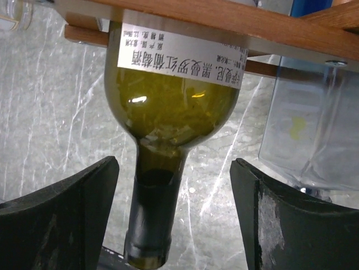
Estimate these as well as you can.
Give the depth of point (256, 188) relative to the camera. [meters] Approx. 0.099 m
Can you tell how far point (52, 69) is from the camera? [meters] Approx. 0.456 m
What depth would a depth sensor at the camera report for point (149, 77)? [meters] Approx. 0.106 m
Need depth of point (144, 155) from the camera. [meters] Approx. 0.132 m
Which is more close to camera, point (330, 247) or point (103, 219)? Point (330, 247)
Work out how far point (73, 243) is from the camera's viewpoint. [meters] Approx. 0.093 m
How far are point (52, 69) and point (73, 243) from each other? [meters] Approx. 0.445 m
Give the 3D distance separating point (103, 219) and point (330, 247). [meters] Approx. 0.104 m
